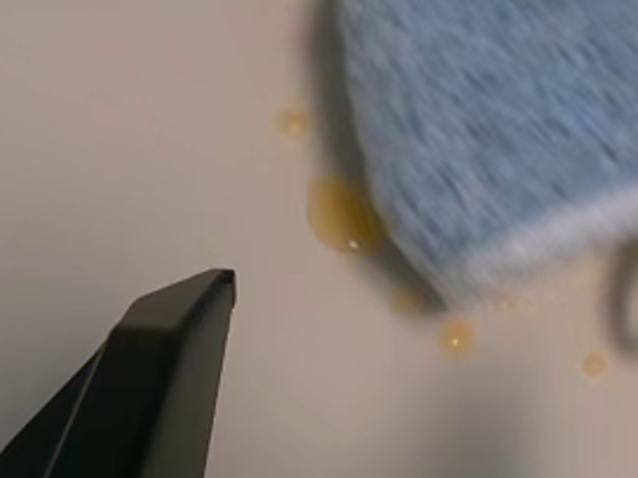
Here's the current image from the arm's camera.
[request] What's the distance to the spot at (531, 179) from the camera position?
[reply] about 19.0 cm
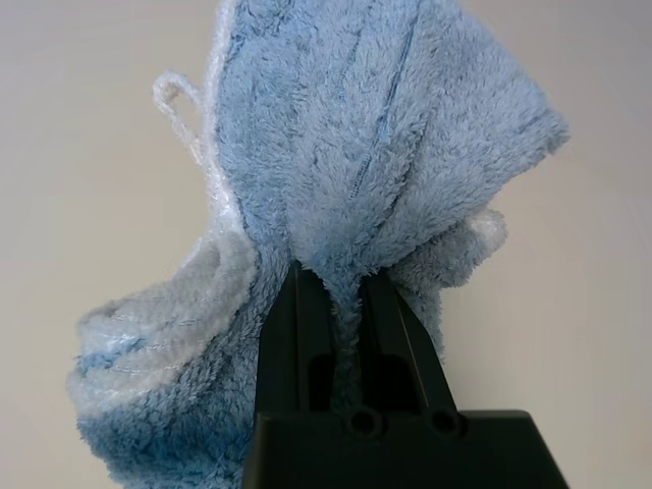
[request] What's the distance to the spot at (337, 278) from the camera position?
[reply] about 10.9 cm
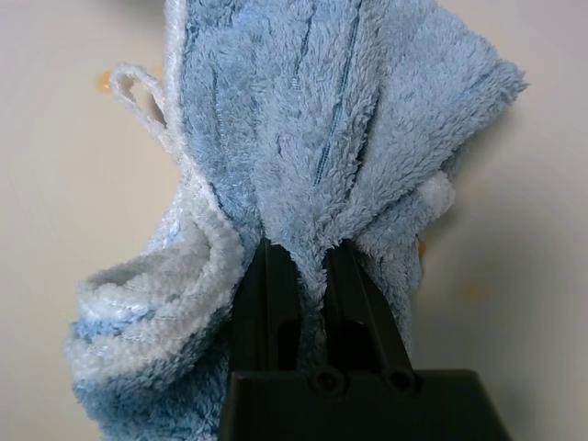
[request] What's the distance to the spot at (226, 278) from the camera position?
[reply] about 10.3 cm
